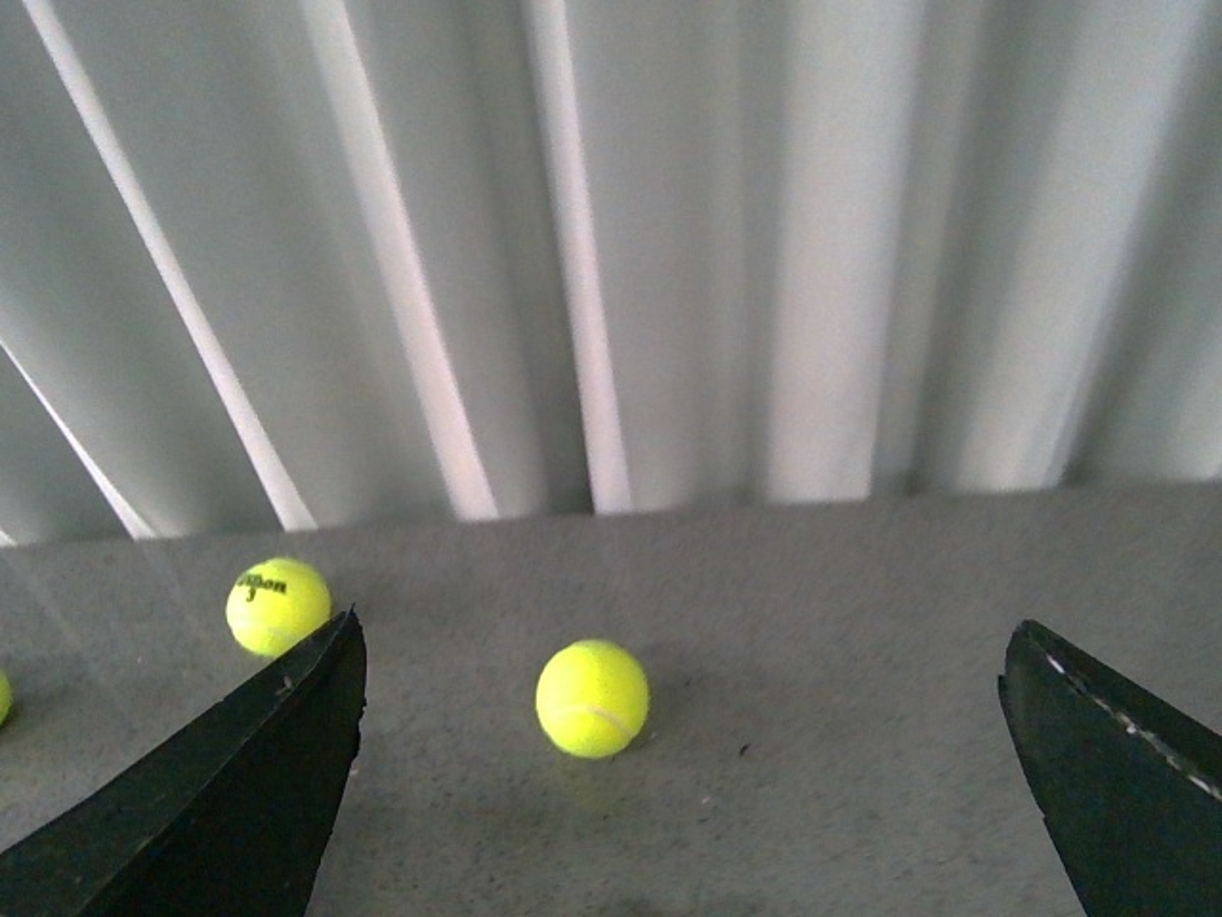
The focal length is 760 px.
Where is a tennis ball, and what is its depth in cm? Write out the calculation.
Position in the image: (592, 698)
Edge pixels: (592, 640), (592, 757)
Size in the image = 757 − 640 = 117 px
Actual size ≈ 6.8 cm
Depth = focal length × actual size ÷ size in the image = 760 × 6.8 ÷ 117 = 44.2 cm
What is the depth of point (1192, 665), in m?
0.492
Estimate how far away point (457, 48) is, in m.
0.453
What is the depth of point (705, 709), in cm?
49.7
